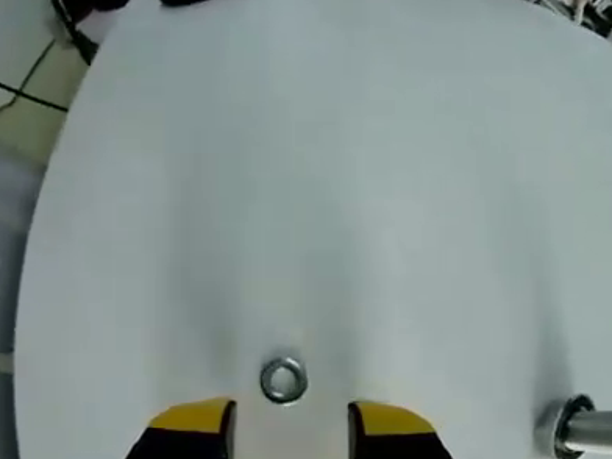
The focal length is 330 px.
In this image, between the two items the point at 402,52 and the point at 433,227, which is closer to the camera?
the point at 433,227

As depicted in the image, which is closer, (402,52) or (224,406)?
(224,406)

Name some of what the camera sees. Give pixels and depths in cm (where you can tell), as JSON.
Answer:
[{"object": "white worktop", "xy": [391, 114], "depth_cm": 18.3}, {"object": "single silver bolt", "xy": [603, 430]}]

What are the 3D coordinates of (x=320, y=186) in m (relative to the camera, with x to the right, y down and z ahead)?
(0.007, -0.021, 0.161)

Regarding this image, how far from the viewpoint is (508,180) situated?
0.548 ft

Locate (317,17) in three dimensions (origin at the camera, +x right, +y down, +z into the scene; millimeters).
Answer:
(13, -172, 230)

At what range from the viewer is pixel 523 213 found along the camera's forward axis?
0.159 metres

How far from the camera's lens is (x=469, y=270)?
144 mm

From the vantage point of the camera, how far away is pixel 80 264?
142 mm

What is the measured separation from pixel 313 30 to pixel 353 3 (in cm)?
6.5

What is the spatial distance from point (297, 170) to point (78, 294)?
0.419 ft

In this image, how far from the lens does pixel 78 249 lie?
0.146 m

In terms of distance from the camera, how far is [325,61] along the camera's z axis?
20.3 centimetres

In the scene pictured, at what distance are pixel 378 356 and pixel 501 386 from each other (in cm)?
6.4

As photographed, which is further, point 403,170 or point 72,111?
point 72,111

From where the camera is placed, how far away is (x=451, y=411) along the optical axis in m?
0.117

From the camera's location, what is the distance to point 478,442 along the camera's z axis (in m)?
0.111
